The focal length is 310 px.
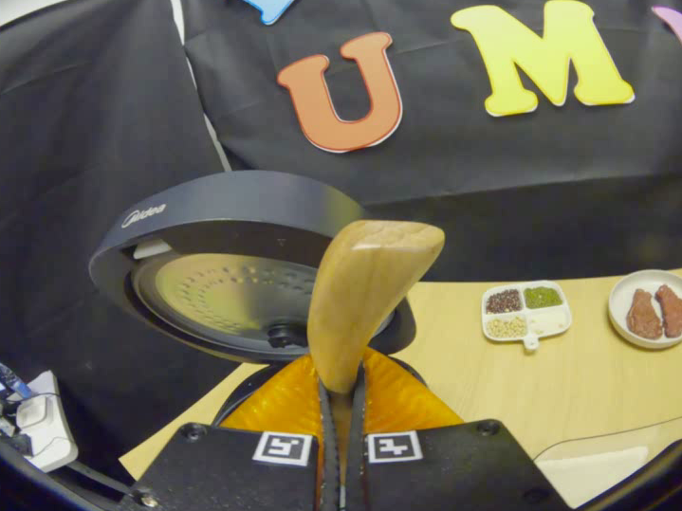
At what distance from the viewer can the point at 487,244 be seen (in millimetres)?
643

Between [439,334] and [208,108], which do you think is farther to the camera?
[208,108]

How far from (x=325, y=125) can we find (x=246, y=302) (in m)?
0.585

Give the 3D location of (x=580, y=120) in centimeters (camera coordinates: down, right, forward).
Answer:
(-29.2, 49.0, 41.5)

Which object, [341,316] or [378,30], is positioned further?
[378,30]

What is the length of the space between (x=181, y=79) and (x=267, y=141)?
342 mm

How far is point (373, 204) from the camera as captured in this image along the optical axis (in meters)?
0.701

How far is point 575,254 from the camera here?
547 millimetres

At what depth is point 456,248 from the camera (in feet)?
2.236

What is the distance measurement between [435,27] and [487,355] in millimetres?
721

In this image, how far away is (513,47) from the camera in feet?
1.319

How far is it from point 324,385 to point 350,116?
65.7cm

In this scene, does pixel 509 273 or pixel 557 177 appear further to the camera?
pixel 509 273

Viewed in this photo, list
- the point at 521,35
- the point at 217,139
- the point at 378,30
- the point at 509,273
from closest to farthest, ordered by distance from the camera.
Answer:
the point at 521,35
the point at 378,30
the point at 509,273
the point at 217,139

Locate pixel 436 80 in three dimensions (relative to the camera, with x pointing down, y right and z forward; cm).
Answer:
(-40.4, 20.1, 51.0)

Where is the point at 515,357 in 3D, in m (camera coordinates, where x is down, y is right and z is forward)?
(0.190, 0.274, 0.402)

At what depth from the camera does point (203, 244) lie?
11.4cm

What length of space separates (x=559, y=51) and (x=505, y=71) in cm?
14.9

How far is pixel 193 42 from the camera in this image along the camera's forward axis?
1.856ft

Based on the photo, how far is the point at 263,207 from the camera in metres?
0.115

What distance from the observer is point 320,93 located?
0.610 m

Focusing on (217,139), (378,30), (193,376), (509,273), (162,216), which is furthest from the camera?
(193,376)

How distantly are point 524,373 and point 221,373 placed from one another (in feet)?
3.587
